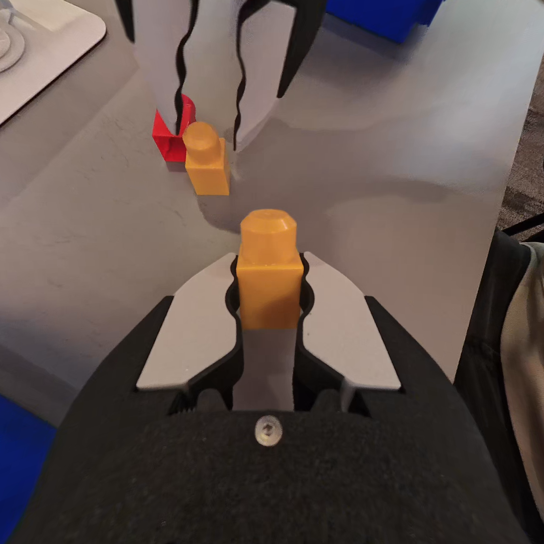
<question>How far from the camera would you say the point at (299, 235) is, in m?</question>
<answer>0.217 m.</answer>
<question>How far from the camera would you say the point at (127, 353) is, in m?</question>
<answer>0.070 m.</answer>
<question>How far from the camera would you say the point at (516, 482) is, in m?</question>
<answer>0.285 m.</answer>
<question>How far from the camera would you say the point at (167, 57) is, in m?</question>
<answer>0.128 m.</answer>
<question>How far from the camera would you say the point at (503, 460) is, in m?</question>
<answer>0.289 m.</answer>
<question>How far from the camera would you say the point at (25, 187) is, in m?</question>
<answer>0.214 m.</answer>
